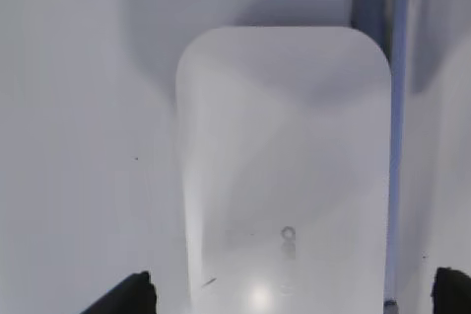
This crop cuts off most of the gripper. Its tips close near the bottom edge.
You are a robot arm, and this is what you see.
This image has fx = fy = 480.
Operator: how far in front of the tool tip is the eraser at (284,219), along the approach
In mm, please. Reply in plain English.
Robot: Projected onto the approach axis, the distance from the fingertips to the eraser at (284,219) comes to 28 millimeters.
